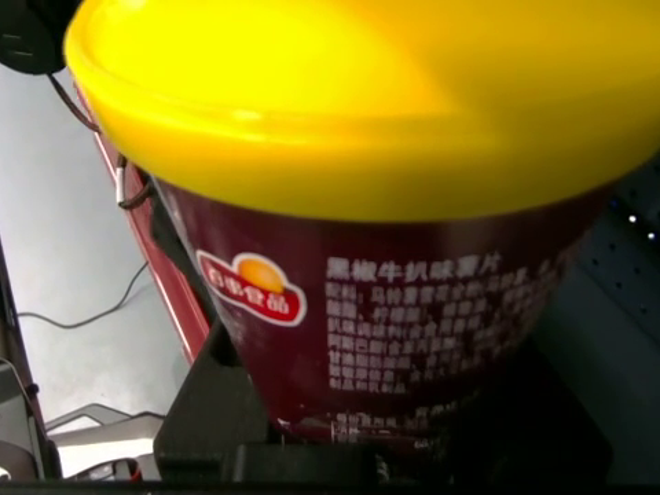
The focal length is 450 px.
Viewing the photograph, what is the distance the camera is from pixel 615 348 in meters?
0.37

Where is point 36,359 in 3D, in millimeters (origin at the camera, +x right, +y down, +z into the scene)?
(-811, 310, 1210)

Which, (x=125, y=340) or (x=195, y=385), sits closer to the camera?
(x=195, y=385)

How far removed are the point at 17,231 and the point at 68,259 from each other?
0.20m

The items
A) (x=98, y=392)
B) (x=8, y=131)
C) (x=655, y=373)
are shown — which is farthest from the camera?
(x=8, y=131)

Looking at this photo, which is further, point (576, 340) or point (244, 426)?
point (576, 340)

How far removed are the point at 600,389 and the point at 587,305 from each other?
69 millimetres

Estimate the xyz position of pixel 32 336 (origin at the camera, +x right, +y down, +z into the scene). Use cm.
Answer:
(-84.4, 25.2, 124.2)

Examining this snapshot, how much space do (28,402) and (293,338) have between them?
0.47 meters

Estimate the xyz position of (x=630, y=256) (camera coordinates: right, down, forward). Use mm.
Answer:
(238, 7, 361)

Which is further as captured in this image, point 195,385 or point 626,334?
point 626,334

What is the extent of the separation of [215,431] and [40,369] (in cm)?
139.5

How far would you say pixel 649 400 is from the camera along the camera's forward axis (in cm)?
35.1

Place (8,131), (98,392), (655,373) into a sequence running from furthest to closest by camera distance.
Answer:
(8,131) → (98,392) → (655,373)

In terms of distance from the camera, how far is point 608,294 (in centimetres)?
38.4

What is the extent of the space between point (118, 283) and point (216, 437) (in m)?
1.37

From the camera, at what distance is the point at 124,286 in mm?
1301

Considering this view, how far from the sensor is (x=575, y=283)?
0.39m

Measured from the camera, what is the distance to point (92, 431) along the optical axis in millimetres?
934

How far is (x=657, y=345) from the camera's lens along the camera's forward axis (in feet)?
1.20

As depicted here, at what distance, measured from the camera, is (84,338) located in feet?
4.09

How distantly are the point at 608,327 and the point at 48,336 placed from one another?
1359 mm

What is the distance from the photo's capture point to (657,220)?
33.9 centimetres
